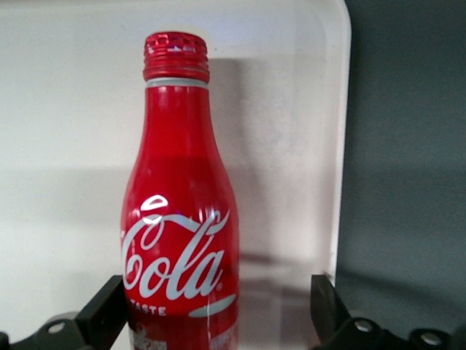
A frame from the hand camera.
Looking down from my wrist, is the tray at [56, 102] off to my left? Return a boolean. True
Along the approach direction, how far is the tray at [56, 102] past the fingertips? Measure in mm. 37 millimetres.
Figure out if the end effector must move up or down in its own image frame to point at the bottle at [181, 222]. Up.
Tell me which way, left or right, the TCP should go for the bottle at [181, 222]. Left.
